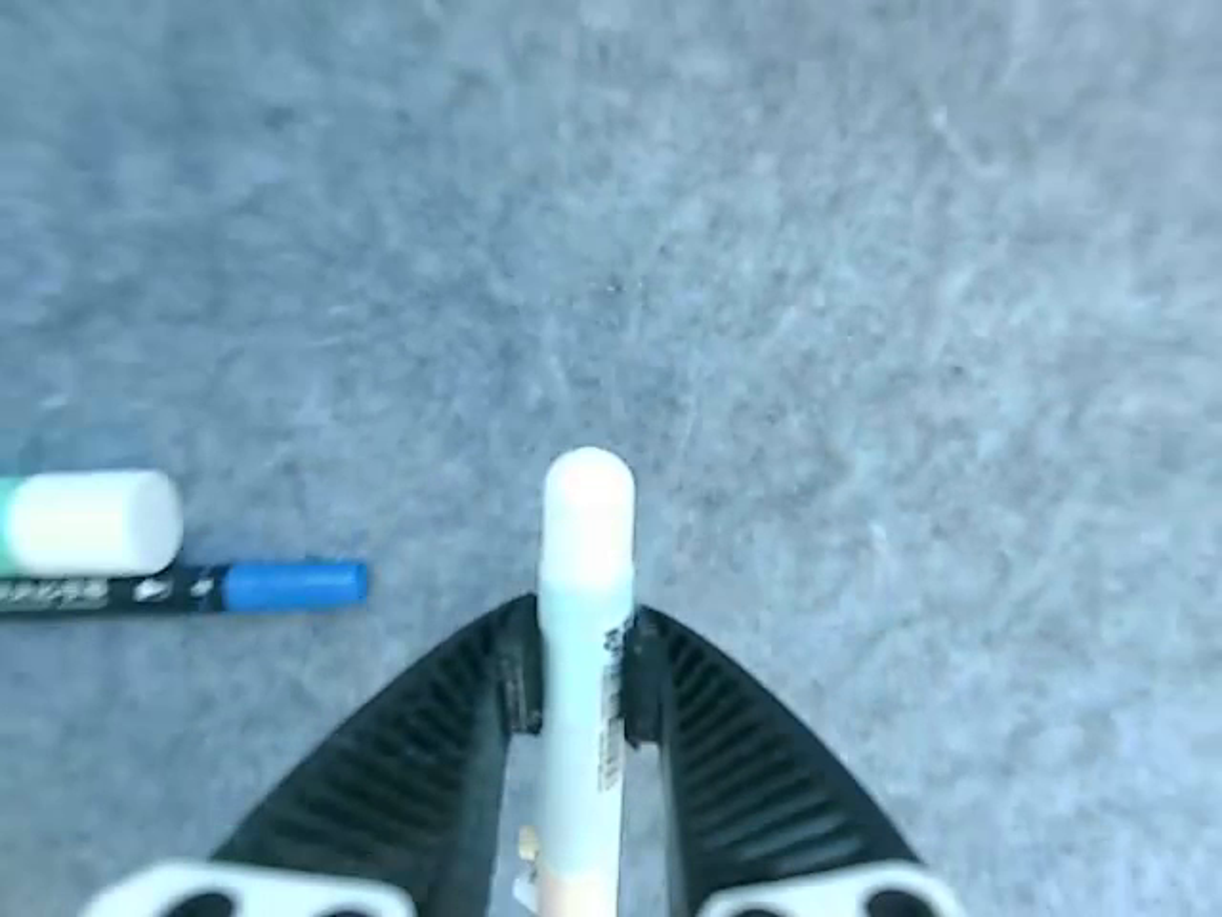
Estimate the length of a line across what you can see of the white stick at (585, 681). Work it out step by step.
Physical size ≈ 1.1 cm
Opposite edges: (544, 681), (618, 682)
Apparent size = √((618 − 544)² + (682 − 681)²) = 74 px
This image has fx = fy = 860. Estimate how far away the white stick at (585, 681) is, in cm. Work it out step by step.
Distance from the camera = focal length × physical size / apparent size = 860 × 1.1 / 74 = 12.8 cm
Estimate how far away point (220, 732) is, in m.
0.190
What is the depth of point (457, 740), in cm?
9.8
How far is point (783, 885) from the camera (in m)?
0.076
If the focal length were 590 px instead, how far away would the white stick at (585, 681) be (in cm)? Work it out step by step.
Distance from the camera = focal length × physical size / apparent size = 590 × 1.1 / 74 = 8.8 cm
